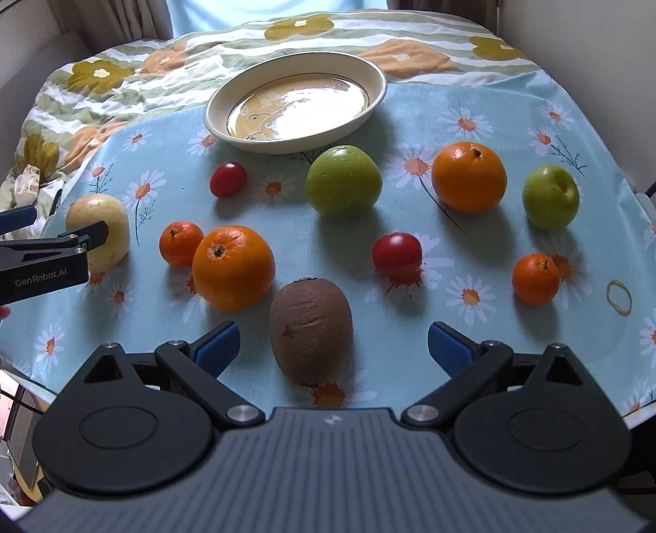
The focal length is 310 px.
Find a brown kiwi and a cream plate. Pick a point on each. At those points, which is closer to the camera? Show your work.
Brown kiwi: at (310, 310), depth ≈ 16.4 cm
Cream plate: at (294, 102), depth ≈ 31.9 cm
Depths: 16.4 < 31.9
Closer: brown kiwi
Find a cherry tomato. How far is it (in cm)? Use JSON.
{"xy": [228, 178], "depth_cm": 24.7}
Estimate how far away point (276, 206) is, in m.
0.25
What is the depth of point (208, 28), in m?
1.21
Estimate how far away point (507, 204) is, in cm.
22.7
